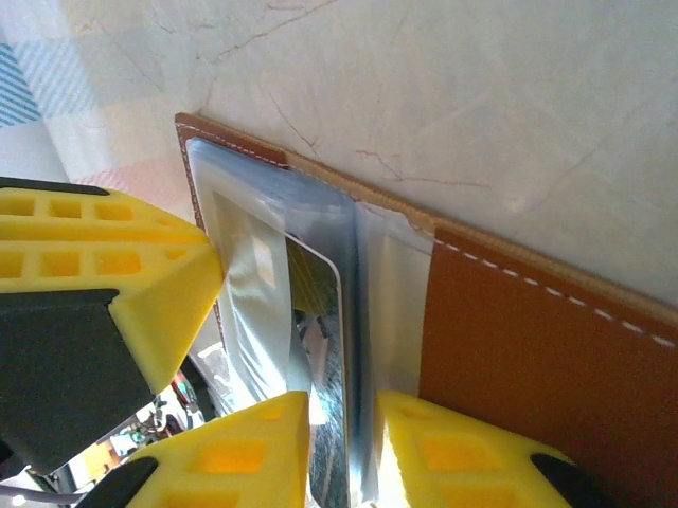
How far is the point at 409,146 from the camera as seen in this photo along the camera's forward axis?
0.066 meters

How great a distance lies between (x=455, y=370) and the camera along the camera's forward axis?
0.251 feet

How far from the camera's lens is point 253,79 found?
9.4cm

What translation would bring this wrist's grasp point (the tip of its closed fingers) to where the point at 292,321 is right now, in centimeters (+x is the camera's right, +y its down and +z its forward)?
(-1.1, -2.0, 0.1)

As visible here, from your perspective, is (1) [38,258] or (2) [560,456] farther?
(1) [38,258]

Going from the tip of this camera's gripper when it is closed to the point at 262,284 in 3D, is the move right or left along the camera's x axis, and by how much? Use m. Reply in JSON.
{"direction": "left", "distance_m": 0.019}

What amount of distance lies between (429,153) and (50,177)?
2.064 feet

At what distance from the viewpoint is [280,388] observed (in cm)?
11.6

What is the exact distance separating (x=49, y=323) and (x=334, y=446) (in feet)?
0.226

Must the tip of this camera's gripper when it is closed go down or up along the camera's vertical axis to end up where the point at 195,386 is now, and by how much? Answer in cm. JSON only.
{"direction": "down", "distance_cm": 6.9}

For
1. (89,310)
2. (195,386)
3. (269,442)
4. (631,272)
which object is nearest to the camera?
(631,272)

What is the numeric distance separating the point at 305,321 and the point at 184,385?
29.8cm

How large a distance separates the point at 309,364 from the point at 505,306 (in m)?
0.049

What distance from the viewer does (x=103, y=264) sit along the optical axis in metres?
0.102

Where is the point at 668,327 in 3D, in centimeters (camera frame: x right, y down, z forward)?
(3.8, 0.8, 4.6)

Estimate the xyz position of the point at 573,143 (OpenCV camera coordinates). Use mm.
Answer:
(27, -13, 47)

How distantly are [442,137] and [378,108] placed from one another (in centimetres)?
1.3

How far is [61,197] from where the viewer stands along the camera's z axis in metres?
0.118

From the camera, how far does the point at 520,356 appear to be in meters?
0.064

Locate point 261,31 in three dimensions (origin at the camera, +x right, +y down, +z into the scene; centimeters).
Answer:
(-1.5, -4.6, 8.4)

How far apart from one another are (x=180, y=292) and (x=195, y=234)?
0.022 metres

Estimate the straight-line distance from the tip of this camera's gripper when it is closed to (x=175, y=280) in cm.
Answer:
5.2

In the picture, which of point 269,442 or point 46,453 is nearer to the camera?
point 269,442

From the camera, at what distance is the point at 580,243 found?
51 millimetres

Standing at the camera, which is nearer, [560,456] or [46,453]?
[560,456]

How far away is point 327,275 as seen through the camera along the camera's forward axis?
0.253 feet

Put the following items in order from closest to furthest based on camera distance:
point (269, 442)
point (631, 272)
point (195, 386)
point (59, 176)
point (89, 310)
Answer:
point (631, 272) → point (269, 442) → point (89, 310) → point (195, 386) → point (59, 176)
